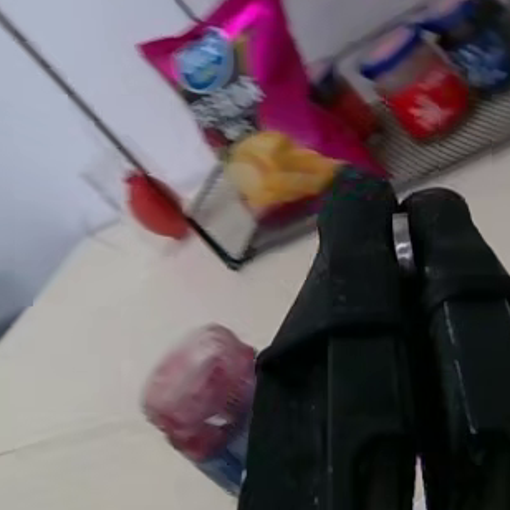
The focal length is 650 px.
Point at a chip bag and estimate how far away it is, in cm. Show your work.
Position in the image: (239, 73)
Opposite edges: (210, 17), (309, 200)
Size in the image = sqrt((309 - 210)^2 + (200 - 17)^2) = 208 px
True size: about 16.6 cm
Distance = focal length * true size / size in the image = 650 * 16.6 / 208 = 51.9 cm
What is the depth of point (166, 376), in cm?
31.5
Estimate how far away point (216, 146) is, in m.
0.53
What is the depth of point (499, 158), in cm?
44.4
